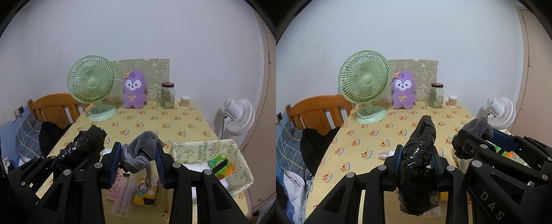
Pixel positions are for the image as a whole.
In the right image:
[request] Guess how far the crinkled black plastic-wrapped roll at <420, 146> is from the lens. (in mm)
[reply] approx. 86 mm
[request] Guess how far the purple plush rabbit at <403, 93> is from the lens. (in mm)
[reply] approx. 560 mm
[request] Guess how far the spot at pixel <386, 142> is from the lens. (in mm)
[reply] approx. 367 mm
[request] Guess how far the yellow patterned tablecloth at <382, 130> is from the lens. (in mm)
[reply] approx. 423 mm
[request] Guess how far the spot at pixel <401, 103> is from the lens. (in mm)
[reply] approx. 578 mm
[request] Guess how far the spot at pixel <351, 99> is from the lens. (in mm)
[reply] approx. 353 mm
